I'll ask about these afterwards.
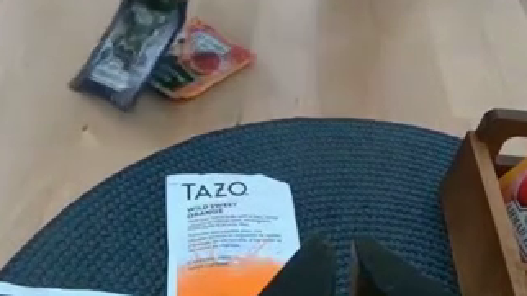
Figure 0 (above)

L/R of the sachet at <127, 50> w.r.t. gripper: left
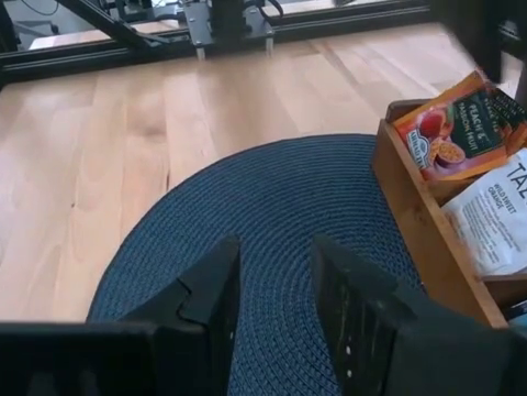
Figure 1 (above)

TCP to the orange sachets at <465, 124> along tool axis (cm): 15
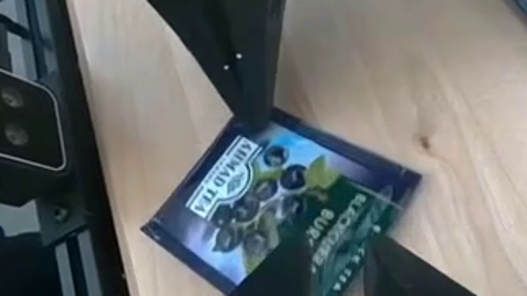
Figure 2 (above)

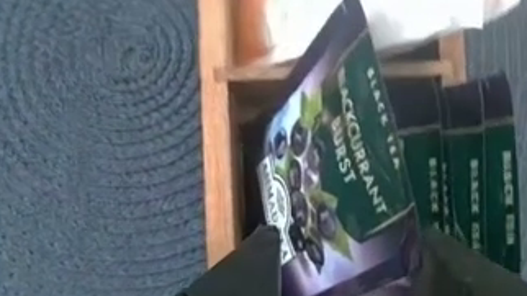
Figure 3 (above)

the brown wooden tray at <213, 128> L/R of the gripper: left
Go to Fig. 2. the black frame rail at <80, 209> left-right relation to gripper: left
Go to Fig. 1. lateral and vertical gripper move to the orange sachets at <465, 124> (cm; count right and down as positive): +14, -2
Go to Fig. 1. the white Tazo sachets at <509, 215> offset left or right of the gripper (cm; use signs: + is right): +14
